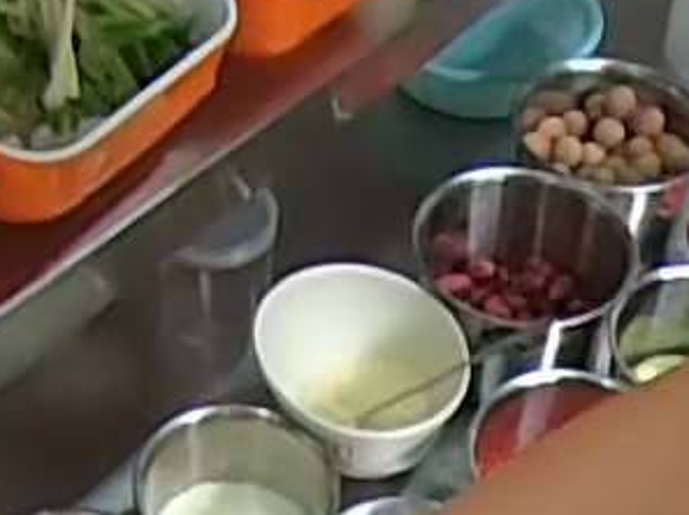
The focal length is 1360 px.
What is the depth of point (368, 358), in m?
0.85
